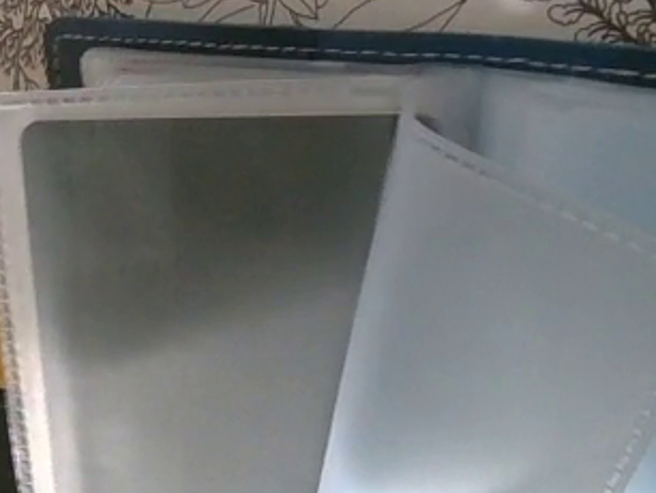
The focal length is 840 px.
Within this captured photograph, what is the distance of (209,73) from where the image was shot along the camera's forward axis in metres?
0.137

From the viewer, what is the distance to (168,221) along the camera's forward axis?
0.108m

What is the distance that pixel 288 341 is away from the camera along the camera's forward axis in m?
0.117

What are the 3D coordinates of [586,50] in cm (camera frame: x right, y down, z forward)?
(3.2, -2.4, 11.0)

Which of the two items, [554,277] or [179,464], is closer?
[554,277]

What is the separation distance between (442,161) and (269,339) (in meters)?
0.035

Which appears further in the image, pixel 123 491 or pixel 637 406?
pixel 123 491

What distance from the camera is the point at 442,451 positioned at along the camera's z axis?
11.0cm

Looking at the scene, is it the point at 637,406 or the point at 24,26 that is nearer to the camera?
the point at 637,406

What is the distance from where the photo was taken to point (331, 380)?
0.119 m

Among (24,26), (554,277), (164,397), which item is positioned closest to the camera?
(554,277)

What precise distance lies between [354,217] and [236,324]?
0.022 m

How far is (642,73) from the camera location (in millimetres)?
107

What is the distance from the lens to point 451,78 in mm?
118

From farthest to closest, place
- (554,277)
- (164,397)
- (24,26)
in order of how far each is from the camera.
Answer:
(24,26) > (164,397) > (554,277)

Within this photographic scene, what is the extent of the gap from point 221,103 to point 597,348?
0.174 ft

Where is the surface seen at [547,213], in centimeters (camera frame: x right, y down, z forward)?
(2.4, -0.4, 9.7)

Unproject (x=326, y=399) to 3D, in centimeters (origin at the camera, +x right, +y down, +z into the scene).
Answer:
(0.0, 2.2, 12.0)

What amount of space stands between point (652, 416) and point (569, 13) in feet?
0.164

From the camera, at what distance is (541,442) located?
0.104 m

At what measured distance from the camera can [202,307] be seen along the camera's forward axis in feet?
0.376

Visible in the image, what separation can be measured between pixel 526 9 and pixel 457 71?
12 millimetres

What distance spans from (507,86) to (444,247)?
2.7 cm
